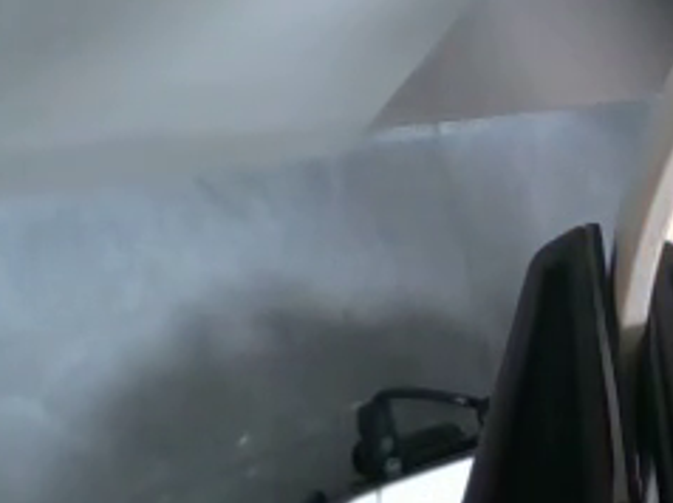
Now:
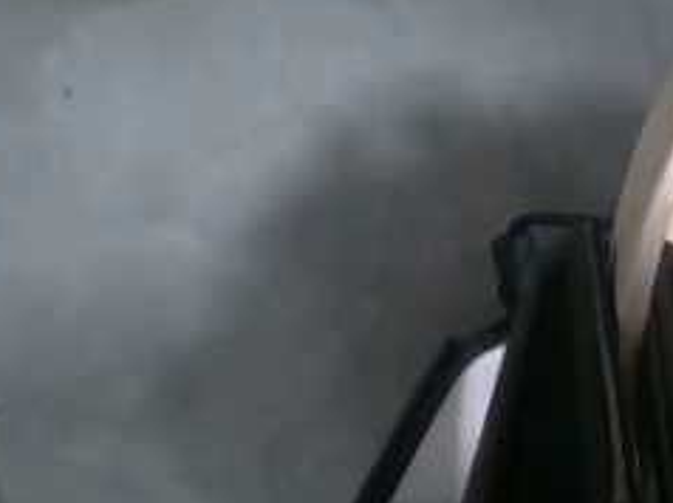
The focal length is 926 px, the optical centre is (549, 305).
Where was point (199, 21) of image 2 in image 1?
[78, 217]
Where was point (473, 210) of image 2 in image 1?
[312, 399]
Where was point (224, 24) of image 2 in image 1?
[102, 221]
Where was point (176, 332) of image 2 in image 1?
out of view
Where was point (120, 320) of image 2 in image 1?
out of view
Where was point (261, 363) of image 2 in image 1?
out of view
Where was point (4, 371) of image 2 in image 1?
out of view
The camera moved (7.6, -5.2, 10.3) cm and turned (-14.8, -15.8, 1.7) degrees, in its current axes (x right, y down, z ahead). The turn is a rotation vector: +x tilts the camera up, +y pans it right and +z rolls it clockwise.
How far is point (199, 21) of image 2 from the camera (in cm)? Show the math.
Match in image 1: (78, 217)
Lens distortion: small
With the camera's turn undone = (78, 217) rotated by (14.8, 15.8, -1.7) degrees = (345, -6)
Disparity in x = 345 − 199 = 146 px
Pixels from centre = 345 − 549 = -204 px
Depth = (focal length × move right − pixels from centre × move ahead) ÷ disparity = (926 × 7.6 − (-204) × 10.3) ÷ 146 = (7037.6 − (-2101.2)) ÷ 146 = 9138.8 ÷ 146 = 62.6 cm
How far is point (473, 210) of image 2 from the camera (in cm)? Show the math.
Match in image 1: (312, 399)
Lens distortion: small
With the camera's turn undone = (312, 399) rotated by (14.8, 15.8, -1.7) degrees = (572, 161)
Disparity in x = 572 − 473 = 99 px
Pixels from centre = 572 − 549 = 23 px
Depth = (focal length × move right − pixels from centre × move ahead) ÷ disparity = (926 × 7.6 − 23 × 10.3) ÷ 99 = (7037.6 − 236.9) ÷ 99 = 6800.7 ÷ 99 = 68.7 cm
